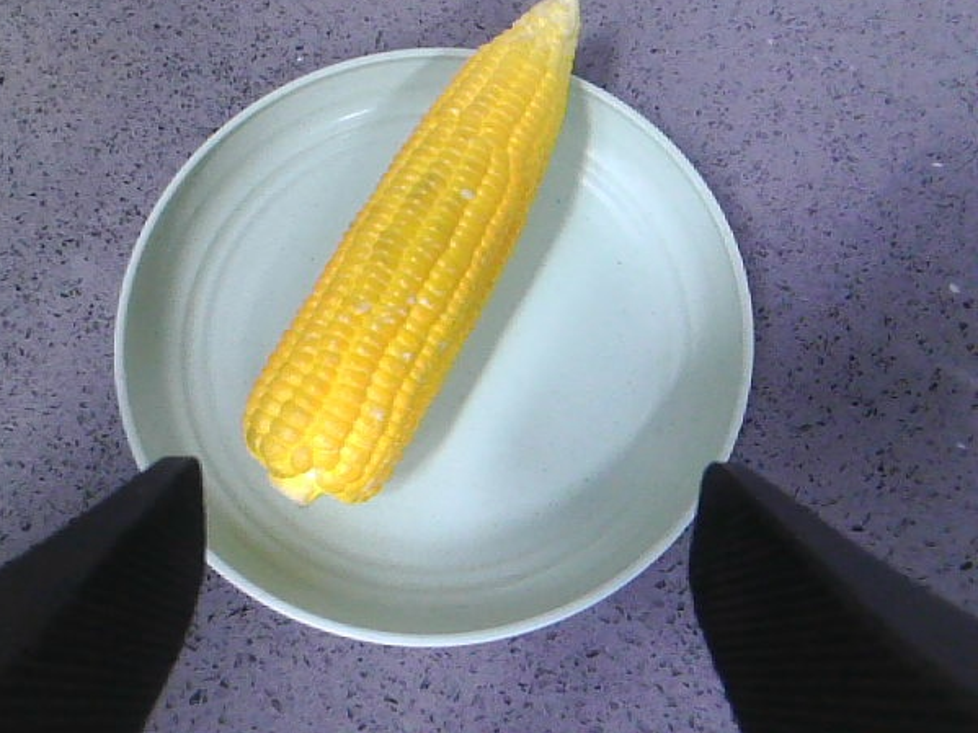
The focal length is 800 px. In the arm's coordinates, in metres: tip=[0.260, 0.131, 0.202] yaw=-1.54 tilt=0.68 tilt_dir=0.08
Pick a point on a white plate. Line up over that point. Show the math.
White plate: pixel (544, 482)
Spot straight below the gripper: (460, 544)
Error right in the image ≈ 0.026 m
Error up in the image ≈ 0.018 m
Image right, in the arm's axes = (cos(yaw), sin(yaw)) = (cos(-1.54), sin(-1.54)) = (0.031, -1.000)
Image up, in the arm's axes = (-sin(yaw), cos(yaw)) = (1.000, 0.031)
Move = error right * image right + error up * image up = 0.026 * (0.031, -1.000) + 0.018 * (1.000, 0.031) = (0.019, -0.025) m
Target = tip + move = (0.260, 0.131) + (0.019, -0.025) = (0.279, 0.106) m
Length of the move = sqrt(0.019^2 + (-0.025)^2) = 0.031 m
Lined up before moving (within 0.02 m)? 0.031 >= 0.02, so no
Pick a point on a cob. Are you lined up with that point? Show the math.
Cob: pixel (345, 390)
Spot straight below the gripper: (460, 544)
Error right in the image ≈ -0.031 m
Error up in the image ≈ 0.038 m
Image right, in the arm's axes = (cos(yaw), sin(yaw)) = (cos(-1.54), sin(-1.54)) = (0.031, -1.000)
Image up, in the arm's axes = (-sin(yaw), cos(yaw)) = (1.000, 0.031)
Move = error right * image right + error up * image up = -0.031 * (0.031, -1.000) + 0.038 * (1.000, 0.031) = (0.037, 0.032) m
Target = tip + move = (0.260, 0.131) + (0.037, 0.032) = (0.297, 0.163) m
Length of the move = sqrt(0.037^2 + 0.032^2) = 0.049 m
Lined up (within 0.02 m)? 0.049 >= 0.02, so no
